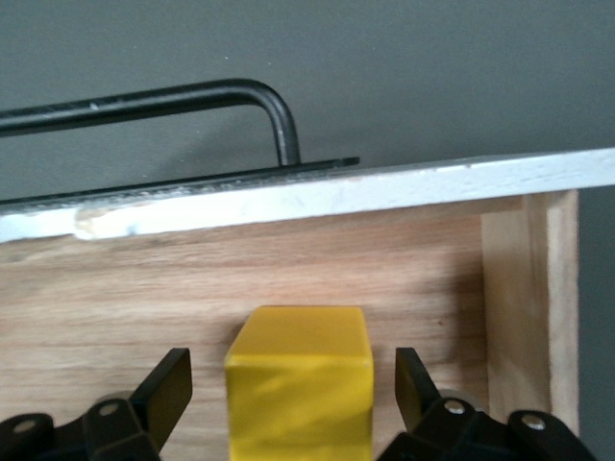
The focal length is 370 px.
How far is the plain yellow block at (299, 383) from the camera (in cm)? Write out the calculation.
True span: about 5.0 cm
Opposite edges: (226, 383), (374, 383)
Span in pixels = 374 - 226 = 148 px
Depth = focal length * true span / span in pixels = 370 * 5.0 / 148 = 12.5 cm
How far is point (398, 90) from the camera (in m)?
0.26
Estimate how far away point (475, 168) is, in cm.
9.1
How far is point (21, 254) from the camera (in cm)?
15.1
